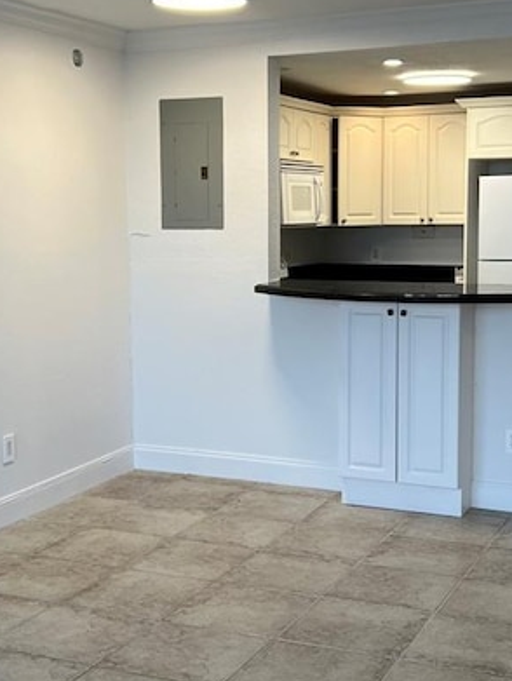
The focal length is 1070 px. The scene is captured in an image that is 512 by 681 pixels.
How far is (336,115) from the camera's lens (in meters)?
7.03

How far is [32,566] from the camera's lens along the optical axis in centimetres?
420

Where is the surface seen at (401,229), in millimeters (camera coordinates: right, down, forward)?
(1019, -783, 7462)

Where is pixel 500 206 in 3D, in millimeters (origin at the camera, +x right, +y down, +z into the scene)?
(1450, -796, 6306)

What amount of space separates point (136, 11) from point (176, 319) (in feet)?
5.16

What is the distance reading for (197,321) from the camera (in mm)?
5440

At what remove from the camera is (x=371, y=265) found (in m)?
7.57

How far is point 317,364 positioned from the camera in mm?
5231

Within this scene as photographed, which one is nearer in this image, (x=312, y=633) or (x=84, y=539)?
(x=312, y=633)

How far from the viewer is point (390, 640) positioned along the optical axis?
11.3 ft

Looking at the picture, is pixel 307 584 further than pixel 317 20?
No

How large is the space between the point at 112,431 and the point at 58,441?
483 millimetres

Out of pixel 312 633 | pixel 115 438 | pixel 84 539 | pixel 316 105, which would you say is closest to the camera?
pixel 312 633

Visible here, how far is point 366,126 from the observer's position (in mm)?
7076

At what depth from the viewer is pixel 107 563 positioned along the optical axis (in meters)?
4.24

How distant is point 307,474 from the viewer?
533 cm

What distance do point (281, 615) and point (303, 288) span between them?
5.76 feet

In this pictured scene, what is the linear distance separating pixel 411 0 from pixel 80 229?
1.87 metres

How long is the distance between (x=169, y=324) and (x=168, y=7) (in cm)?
170

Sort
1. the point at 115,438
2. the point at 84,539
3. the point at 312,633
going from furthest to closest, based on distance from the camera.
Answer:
the point at 115,438 > the point at 84,539 > the point at 312,633

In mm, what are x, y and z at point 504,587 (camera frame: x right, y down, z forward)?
(904, 900, 3908)

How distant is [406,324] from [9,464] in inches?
73.9

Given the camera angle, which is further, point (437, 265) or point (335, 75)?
point (437, 265)
